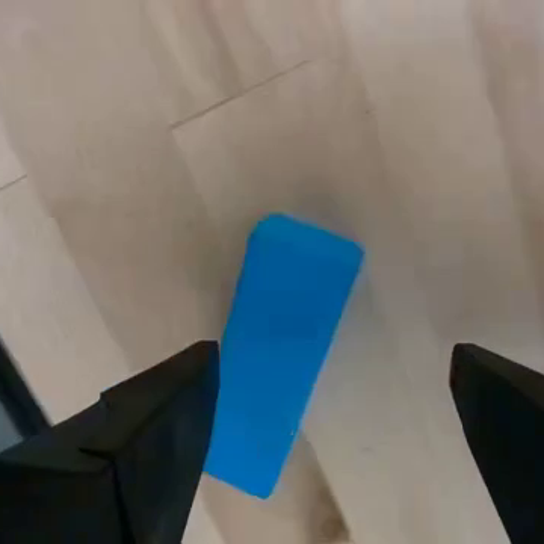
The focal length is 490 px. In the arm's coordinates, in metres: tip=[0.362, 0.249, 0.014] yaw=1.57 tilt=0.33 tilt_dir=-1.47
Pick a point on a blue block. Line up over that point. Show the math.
Blue block: pixel (281, 352)
Where the gripper would land: (353, 334)
Offset right in the image ~ -0.014 m
Offset up in the image ~ -0.001 m
Image right, in the arm's axes = (cos(yaw), sin(yaw)) = (cos(1.57), sin(1.57)) = (0.001, 1.000)
Image up, in the arm's axes = (-sin(yaw), cos(yaw)) = (-1.000, 0.001)
Move = offset right * image right + offset up * image up = -0.014 * (0.001, 1.000) + (-0.001) * (-1.000, 0.001) = (0.001, -0.014) m
Goal = tip + move = (0.362, 0.249) + (0.001, -0.014) = (0.363, 0.235) m
Length of the move = sqrt(0.001**2 + (-0.014)**2) = 0.014 m
Already lined up (within 0.02 m)? 0.014 < 0.02, so yes
